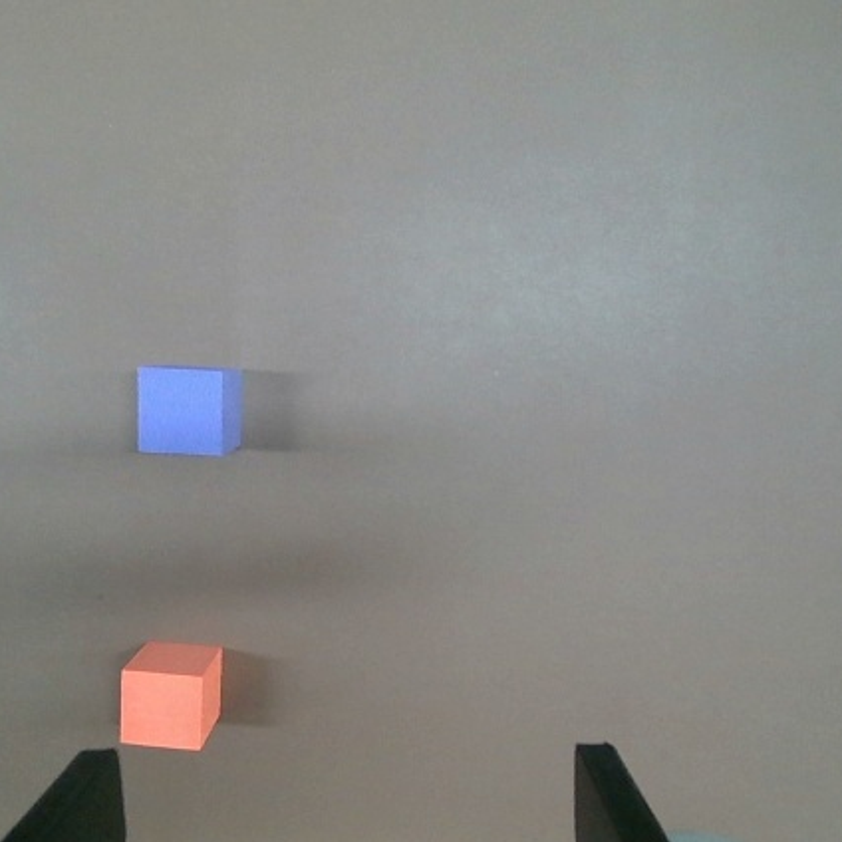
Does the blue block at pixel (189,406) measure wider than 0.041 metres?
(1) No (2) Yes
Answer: 2
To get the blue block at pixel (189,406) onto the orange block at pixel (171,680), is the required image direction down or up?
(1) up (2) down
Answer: 2
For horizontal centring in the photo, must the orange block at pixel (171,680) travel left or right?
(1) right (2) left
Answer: 1
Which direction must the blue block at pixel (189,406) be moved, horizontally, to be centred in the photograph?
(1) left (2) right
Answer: 2
